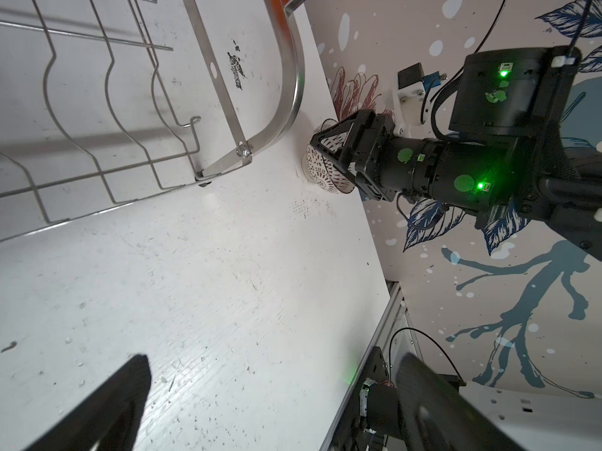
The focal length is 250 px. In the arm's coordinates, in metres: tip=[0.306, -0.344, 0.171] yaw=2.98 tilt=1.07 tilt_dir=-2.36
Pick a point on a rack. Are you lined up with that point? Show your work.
Rack: at (3, 182)
Where the gripper would land, going straight down: (121, 339)
Gap right in the picture ≈ -0.086 m
Gap up in the picture ≈ 0.092 m
Picture right, in the arm's axes = (cos(yaw), sin(yaw)) = (cos(2.98), sin(2.98)) = (-0.987, 0.161)
Picture up, in the arm's axes = (-sin(yaw), cos(yaw)) = (-0.161, -0.987)
Move = gap right × picture right + gap up × picture up = -0.086 × (-0.987, 0.161) + 0.092 × (-0.161, -0.987) = (0.070, -0.105) m
New position = tip + move = (0.306, -0.344) + (0.070, -0.105) = (0.376, -0.449) m
Length of the move = √(0.070² + (-0.105)²) = 0.126 m
Lined up (within 0.02 m)? 0.126 ≥ 0.02, so no
